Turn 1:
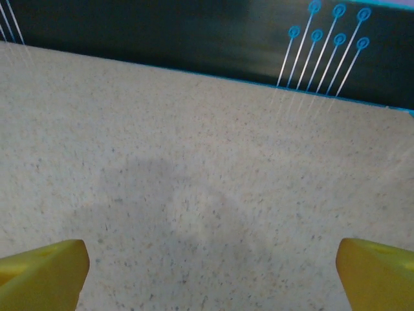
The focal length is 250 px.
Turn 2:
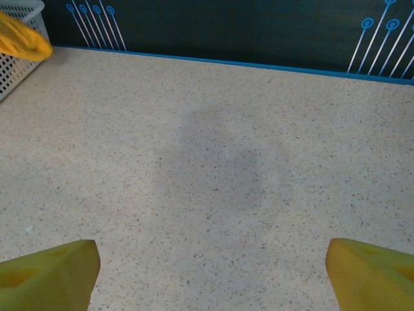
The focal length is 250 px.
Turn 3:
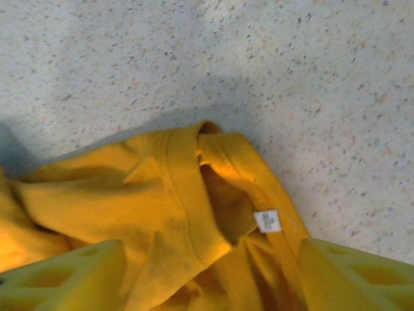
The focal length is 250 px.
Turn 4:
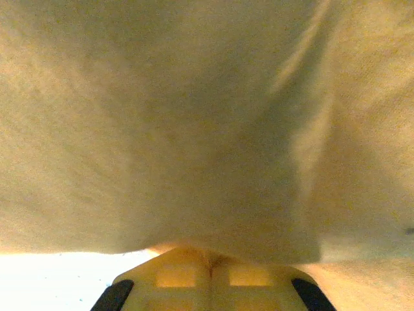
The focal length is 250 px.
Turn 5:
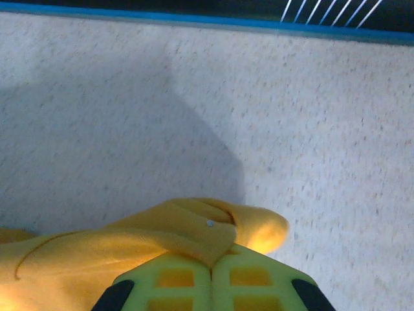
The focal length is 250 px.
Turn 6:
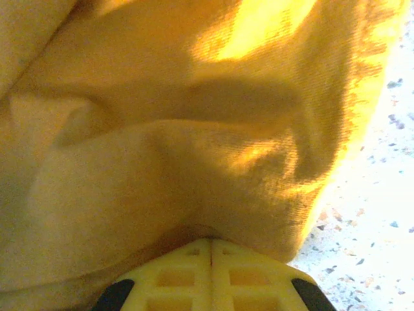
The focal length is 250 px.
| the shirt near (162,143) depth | 8.6 cm |
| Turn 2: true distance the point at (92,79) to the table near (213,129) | 31.4 cm |
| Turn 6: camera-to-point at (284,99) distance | 7.3 cm |
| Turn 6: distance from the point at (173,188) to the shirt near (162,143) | 1.7 cm |
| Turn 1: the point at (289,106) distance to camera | 40.5 cm |
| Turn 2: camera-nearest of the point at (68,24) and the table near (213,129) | The table near (213,129) |
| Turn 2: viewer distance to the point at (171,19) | 51.6 cm |
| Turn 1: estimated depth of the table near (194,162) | 30.0 cm |
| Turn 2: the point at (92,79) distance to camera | 55.3 cm |
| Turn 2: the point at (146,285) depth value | 30.9 cm |
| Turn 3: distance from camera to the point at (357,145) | 16.2 cm |
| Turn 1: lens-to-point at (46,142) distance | 29.9 cm |
